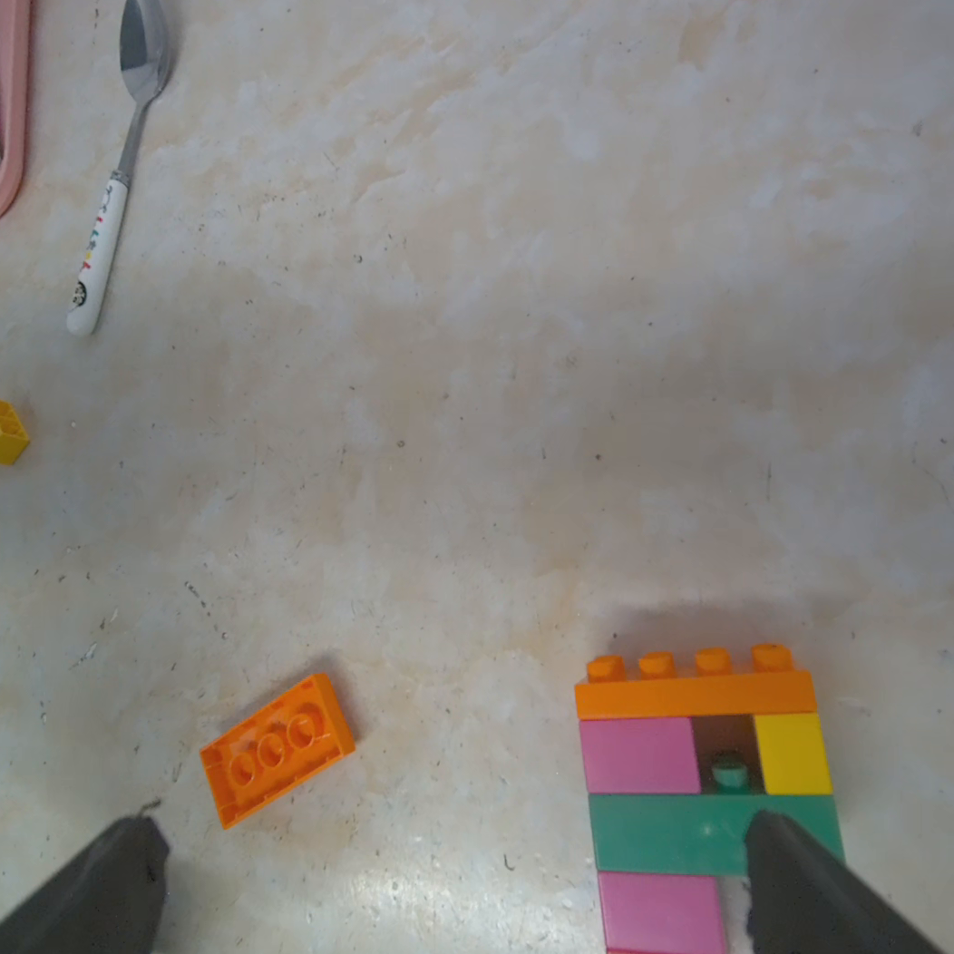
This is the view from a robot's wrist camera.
### Which way, up or down in the wrist camera picture, should the jaws move so they point straight at the spoon? Answer in a sentence.
The gripper, to aim squarely at the spoon, must move in the image up.

### Which would be closer to the fingertips, the yellow brick at [0, 430] or the loose orange brick at [276, 749]? Answer in a sentence.
Of the yellow brick at [0, 430] and the loose orange brick at [276, 749], the one with less distance to the fingertips is the loose orange brick.

### If the gripper were to line up with the spoon, would it shift left or right? Answer in a sentence.
With the gripper as reference, the spoon sits to the left.

### How far forward until the jaws are level with the spoon? Answer in a sentence.
To be level with the spoon, the gripper must still advance 30.8 centimeters.

